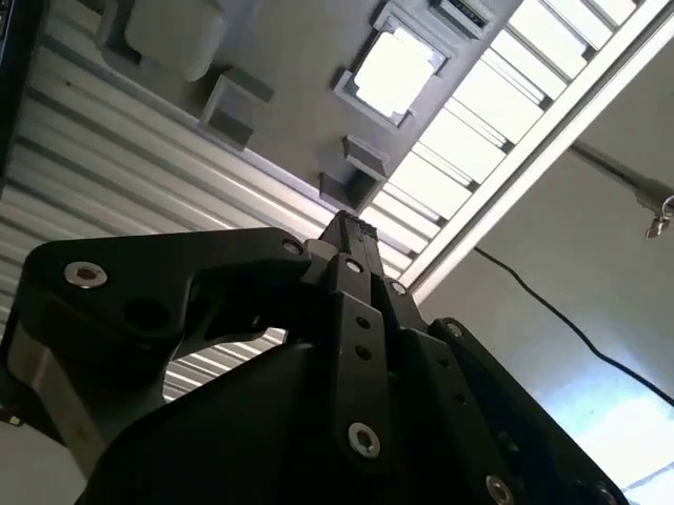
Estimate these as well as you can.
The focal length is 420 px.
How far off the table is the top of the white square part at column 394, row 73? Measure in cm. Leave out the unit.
2
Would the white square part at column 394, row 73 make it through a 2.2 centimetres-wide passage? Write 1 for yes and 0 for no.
0
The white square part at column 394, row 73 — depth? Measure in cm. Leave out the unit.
27
